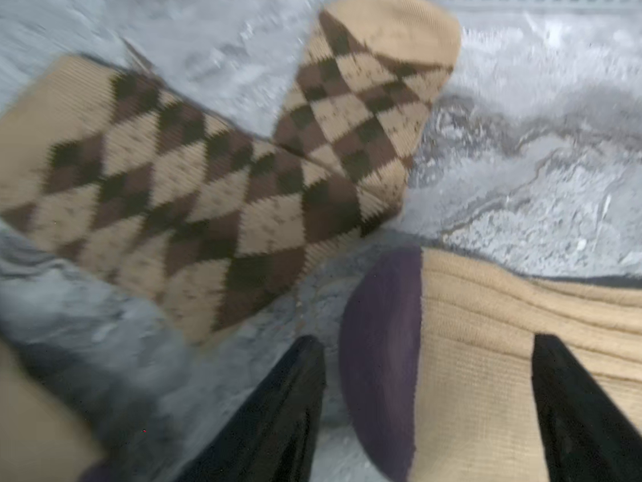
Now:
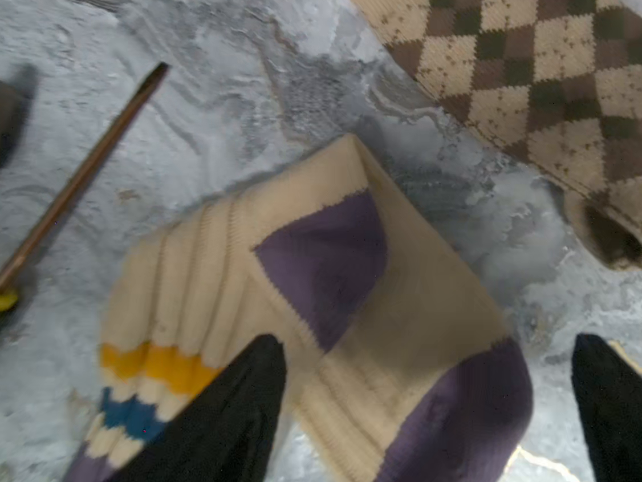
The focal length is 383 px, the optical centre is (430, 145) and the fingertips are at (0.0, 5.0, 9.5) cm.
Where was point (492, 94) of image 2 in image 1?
[108, 230]
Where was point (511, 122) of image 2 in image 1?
[117, 252]
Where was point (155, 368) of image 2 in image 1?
out of view
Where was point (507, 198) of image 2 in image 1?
[138, 321]
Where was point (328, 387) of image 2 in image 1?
out of view
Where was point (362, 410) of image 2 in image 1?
out of view
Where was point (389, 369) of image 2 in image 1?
out of view
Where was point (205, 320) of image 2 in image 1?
out of view
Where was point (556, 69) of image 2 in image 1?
[170, 193]
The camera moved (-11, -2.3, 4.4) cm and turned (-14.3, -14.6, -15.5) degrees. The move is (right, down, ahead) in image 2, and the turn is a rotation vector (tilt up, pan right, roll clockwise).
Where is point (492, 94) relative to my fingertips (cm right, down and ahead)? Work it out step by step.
In image 1: (108, 230)
Lens distortion: small
Corrected for the turn = (108, 230) rotated by (14.3, 14.6, 15.5) degrees = (249, 65)
Shift in x = 249 - 492 = -243 px
Pixels from centre = 249 - 430 = -181 px
Depth = (focal length * move right - pixels from centre * move ahead) / shift = (383 * (-11) - (-181) * 4.4) / (-243) = (-4213 - (-796.4)) / (-243) = -3416.6 / (-243) = 14.1 cm
Right of the camera = (x - centre x) * depth / focal length = (492 - 430) * 14.1 / 383 = 2.3 cm
Down from the camera = (y - centre y) * depth / focal length = (94 - 145) * 14.1 / 383 = -1.9 cm
Offset = (right, down, depth) - fingertips = (2.3, -1.9, 14.1) - (0.0, 5.0, 9.5) = (2.3, -6.9, 4.6) cm
Between the fingers? no
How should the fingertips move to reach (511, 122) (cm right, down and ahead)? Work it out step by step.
In image 1: (117, 252)
Lens distortion: small
Corrected for the turn = (117, 252) rotated by (14.3, 14.6, 15.5) degrees = (254, 85)
Shift in x = 254 - 511 = -257 px
Pixels from centre = 254 - 430 = -176 px
Depth = (focal length * move right - pixels from centre * move ahead) / shift = (383 * (-11) - (-176) * 4.4) / (-257) = (-4213 - (-774.4)) / (-257) = -3438.6 / (-257) = 13.4 cm
Right of the camera = (x - centre x) * depth / focal length = (511 - 430) * 13.4 / 383 = 2.8 cm
Down from the camera = (y - centre y) * depth / focal length = (122 - 145) * 13.4 / 383 = -0.8 cm
Offset = (right, down, depth) - fingertips = (2.8, -0.8, 13.4) - (0.0, 5.0, 9.5) = (2.8, -5.8, 3.9) cm
Between the fingers? no
